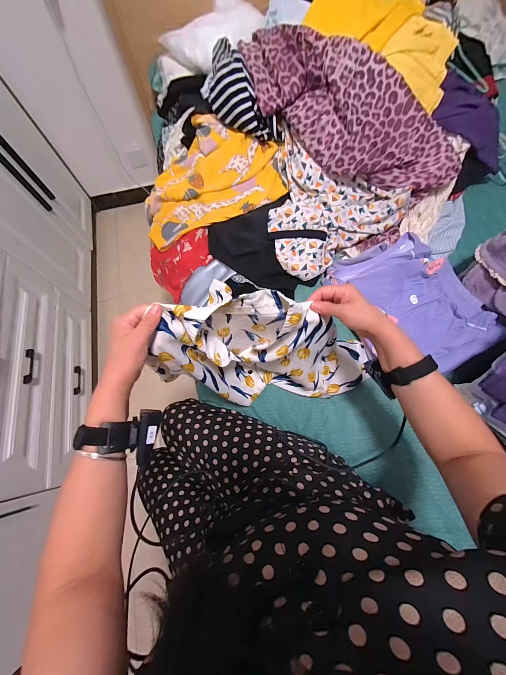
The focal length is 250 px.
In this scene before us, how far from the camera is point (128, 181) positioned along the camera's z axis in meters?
1.435

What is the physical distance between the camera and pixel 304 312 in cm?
40.2

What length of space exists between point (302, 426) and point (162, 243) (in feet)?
2.117

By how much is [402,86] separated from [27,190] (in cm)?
129.1

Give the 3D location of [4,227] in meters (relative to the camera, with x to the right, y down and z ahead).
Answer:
(-0.840, -0.368, 0.862)

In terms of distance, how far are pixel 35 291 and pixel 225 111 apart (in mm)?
872

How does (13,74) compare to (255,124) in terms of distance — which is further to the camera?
(13,74)

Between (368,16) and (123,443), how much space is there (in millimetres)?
1105

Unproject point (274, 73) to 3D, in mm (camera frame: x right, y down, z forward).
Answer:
(52, -630, 620)

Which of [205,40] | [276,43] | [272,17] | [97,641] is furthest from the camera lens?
[205,40]

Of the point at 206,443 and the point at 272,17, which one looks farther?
the point at 272,17

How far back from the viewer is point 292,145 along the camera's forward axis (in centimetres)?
65.9

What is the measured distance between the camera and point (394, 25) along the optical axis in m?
0.596

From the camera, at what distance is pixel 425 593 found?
16.5 centimetres

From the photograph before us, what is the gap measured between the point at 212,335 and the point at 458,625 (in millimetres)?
383

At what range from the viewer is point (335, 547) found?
0.708 feet

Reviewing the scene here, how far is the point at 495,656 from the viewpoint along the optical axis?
0.441ft

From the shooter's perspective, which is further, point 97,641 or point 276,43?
point 276,43

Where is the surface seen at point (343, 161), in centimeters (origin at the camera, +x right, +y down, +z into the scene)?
(22.1, -42.7, 62.5)

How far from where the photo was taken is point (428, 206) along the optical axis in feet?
2.242

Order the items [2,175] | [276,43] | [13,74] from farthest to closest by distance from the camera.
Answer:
[13,74], [2,175], [276,43]

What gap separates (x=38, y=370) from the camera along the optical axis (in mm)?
830

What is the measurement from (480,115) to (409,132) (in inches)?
7.81
